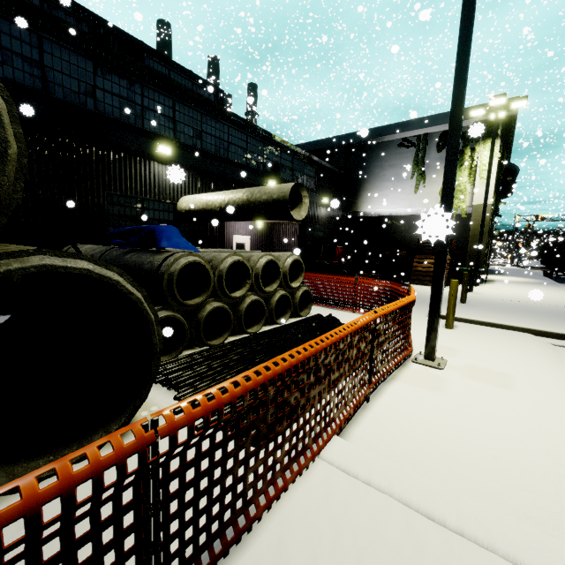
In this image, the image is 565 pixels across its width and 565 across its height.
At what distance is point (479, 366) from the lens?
5141 millimetres

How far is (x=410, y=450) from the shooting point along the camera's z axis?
2908mm

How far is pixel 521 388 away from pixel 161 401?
527cm

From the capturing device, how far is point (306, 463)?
94.7 inches

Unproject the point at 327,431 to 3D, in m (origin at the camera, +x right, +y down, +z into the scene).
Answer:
(0.43, 1.45, 2.75)

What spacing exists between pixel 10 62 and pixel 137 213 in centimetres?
453

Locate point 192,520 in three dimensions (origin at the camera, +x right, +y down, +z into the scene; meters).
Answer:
(-0.49, 1.29, 1.53)

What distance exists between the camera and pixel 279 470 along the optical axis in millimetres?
2176

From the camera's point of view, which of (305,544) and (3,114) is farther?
(3,114)

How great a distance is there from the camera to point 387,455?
2.82 metres

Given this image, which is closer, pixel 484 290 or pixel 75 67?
pixel 75 67

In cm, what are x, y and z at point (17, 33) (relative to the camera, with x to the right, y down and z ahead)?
(-667, -625, 710)

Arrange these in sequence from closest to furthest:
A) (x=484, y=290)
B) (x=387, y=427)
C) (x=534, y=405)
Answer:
(x=387, y=427) → (x=534, y=405) → (x=484, y=290)

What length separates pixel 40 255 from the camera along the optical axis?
2.29 m

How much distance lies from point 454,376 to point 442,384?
487 mm

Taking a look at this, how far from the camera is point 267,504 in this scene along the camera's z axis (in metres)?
2.00

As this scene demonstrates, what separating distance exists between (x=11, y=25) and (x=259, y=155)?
9259 millimetres

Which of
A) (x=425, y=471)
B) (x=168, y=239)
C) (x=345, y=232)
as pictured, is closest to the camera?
(x=425, y=471)

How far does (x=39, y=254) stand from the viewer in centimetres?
229

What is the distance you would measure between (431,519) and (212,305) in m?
4.47

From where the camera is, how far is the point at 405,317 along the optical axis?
493 cm

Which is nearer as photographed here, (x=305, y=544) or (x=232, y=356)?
(x=305, y=544)

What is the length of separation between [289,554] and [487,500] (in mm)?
1783
